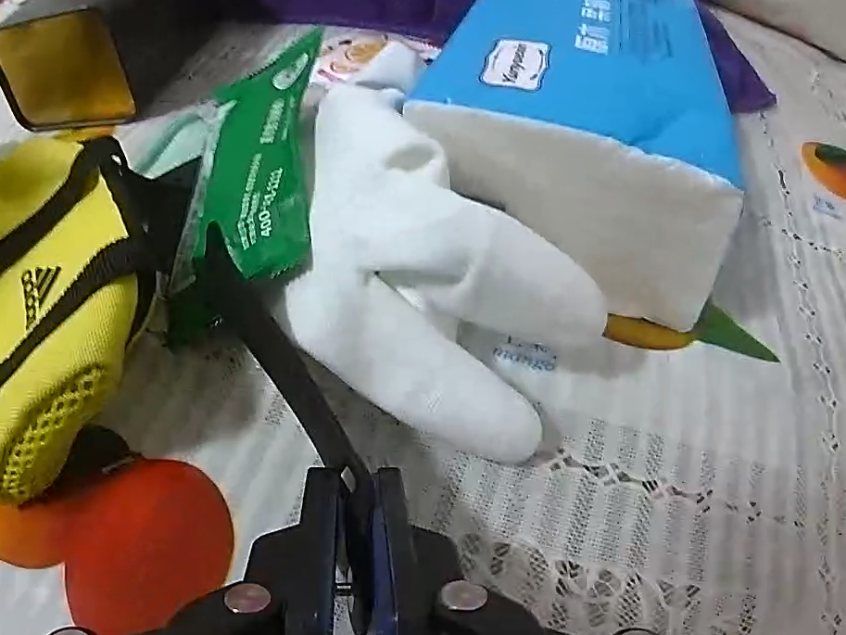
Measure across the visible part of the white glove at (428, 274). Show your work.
Physical size ≈ 4.9 cm
Opposite edges: (319, 361), (504, 214)
Size in pixels = √((504 − 319)² + (361 − 214)²) = 236 px
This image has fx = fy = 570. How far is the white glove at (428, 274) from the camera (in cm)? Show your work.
Distance from the camera = focal length × physical size / size in pixels = 570 × 4.9 / 236 = 11.8 cm
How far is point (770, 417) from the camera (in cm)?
12.6
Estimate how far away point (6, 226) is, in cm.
15.7
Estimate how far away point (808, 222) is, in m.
0.17
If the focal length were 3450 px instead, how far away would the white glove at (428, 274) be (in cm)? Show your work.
Distance from the camera = focal length × physical size / size in pixels = 3450 × 4.9 / 236 = 71.6 cm
